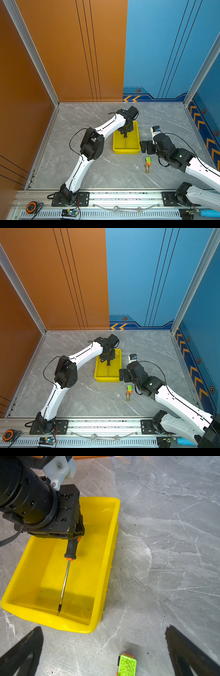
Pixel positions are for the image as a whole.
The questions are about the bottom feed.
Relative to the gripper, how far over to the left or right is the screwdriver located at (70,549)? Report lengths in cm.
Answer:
6.8 centimetres left
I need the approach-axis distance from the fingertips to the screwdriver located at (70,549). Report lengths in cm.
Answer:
15.6 centimetres
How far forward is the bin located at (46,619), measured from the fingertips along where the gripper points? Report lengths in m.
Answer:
0.079 metres
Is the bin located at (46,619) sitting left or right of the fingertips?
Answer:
Left
